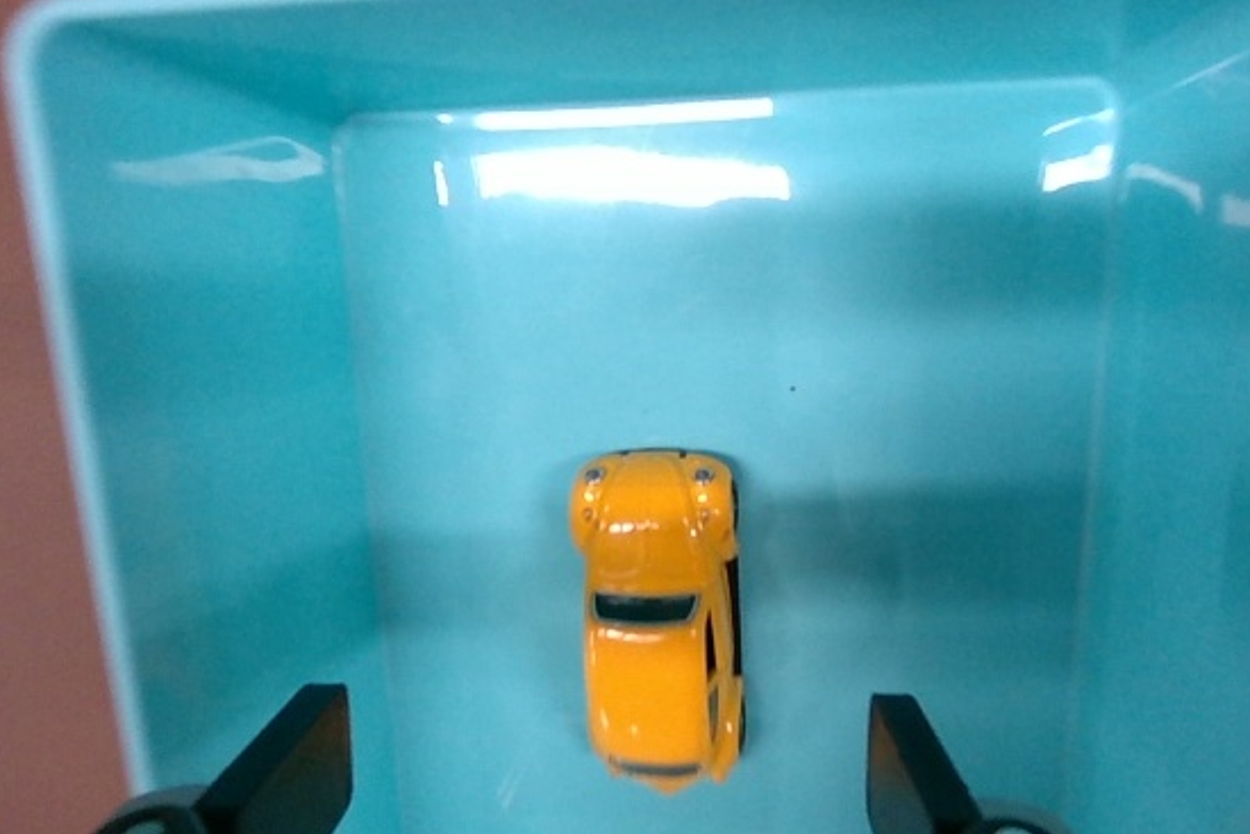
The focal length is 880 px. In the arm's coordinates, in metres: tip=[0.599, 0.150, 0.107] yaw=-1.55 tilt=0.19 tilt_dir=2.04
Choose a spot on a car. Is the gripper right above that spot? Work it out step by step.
Car: pixel (660, 646)
Spot straight below the gripper: (677, 587)
Error right in the picture ≈ -0.004 m
Error up in the picture ≈ -0.014 m
Picture right, in the arm's axes = (cos(yaw), sin(yaw)) = (cos(-1.55), sin(-1.55)) = (0.021, -1.000)
Picture up, in the arm's axes = (-sin(yaw), cos(yaw)) = (1.000, 0.021)
Move = error right · picture right + error up · picture up = -0.004 · (0.021, -1.000) + (-0.014) · (1.000, 0.021) = (-0.014, 0.004) m
Goal = tip + move = (0.599, 0.150) + (-0.014, 0.004) = (0.585, 0.154) m
Length of the move = √((-0.014)² + 0.004²) = 0.015 m
Lined up (within 0.02 m)? 0.015 < 0.02, so yes
